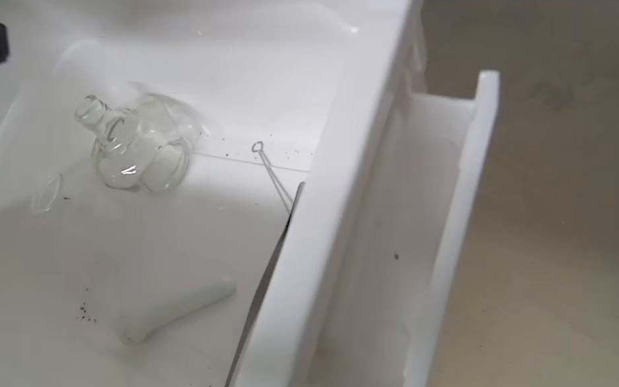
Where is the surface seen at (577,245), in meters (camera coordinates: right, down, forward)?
(0.137, 0.026, 0.247)

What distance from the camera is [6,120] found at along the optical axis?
1.036 ft

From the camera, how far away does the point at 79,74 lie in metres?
0.348

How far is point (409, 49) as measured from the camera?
0.429 feet

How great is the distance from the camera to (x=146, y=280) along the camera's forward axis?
1.169ft

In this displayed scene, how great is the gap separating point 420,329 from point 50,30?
341 millimetres

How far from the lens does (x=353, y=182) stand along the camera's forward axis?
0.375ft

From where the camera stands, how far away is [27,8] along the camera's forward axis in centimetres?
31.2

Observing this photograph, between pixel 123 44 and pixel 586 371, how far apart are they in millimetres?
337

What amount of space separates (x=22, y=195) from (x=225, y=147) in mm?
161

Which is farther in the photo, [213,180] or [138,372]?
[213,180]

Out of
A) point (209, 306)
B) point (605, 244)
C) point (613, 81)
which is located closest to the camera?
point (605, 244)

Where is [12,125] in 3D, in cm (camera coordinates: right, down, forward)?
(-22.5, -4.8, 31.9)

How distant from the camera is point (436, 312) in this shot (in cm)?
12.4

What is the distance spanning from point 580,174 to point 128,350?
32.3 cm

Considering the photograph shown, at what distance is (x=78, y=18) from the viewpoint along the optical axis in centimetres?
31.5

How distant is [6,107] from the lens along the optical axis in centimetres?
31.5

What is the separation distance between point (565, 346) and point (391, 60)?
18.1 centimetres

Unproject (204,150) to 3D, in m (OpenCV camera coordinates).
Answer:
(-0.093, -0.035, 0.381)

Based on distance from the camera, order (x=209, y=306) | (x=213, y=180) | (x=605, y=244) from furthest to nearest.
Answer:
(x=213, y=180)
(x=209, y=306)
(x=605, y=244)

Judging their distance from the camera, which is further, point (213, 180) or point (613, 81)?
point (213, 180)

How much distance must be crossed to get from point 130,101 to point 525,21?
0.937 ft

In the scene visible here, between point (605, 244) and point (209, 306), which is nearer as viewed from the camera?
point (605, 244)
